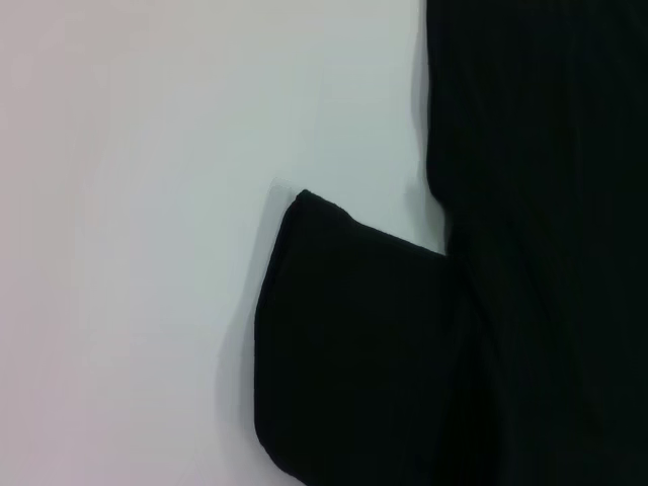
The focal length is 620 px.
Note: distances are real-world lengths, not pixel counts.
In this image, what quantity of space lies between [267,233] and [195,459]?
79 millimetres

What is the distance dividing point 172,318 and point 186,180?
0.157 feet

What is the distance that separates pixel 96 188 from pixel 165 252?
2.9cm

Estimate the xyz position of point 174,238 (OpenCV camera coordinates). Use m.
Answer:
(-0.046, -0.003, 0.199)

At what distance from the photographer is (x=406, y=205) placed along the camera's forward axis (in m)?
0.265

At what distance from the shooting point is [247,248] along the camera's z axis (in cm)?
21.4

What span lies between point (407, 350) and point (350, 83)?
0.118 meters

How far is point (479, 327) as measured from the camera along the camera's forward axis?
0.863 feet

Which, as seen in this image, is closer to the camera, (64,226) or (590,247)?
(64,226)

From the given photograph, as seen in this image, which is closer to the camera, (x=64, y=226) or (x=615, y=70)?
(x=64, y=226)

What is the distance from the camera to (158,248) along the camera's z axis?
19.5 cm

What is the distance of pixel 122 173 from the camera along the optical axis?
7.80 inches

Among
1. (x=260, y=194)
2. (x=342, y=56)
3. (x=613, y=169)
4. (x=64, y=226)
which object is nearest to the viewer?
(x=64, y=226)

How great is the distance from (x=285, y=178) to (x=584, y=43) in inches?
10.51

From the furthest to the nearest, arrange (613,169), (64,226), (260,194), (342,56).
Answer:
(613,169) > (342,56) > (260,194) > (64,226)

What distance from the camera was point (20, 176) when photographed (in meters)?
0.181

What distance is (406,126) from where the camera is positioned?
0.282 meters

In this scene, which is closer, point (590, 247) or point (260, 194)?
point (260, 194)

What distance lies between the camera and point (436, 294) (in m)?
0.258

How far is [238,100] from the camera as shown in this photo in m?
0.232

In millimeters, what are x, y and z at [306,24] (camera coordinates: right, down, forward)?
(-5, -95, 266)

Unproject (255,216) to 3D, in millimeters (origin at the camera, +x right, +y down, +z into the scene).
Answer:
(-22, -11, 219)

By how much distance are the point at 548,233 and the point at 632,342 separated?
0.239ft
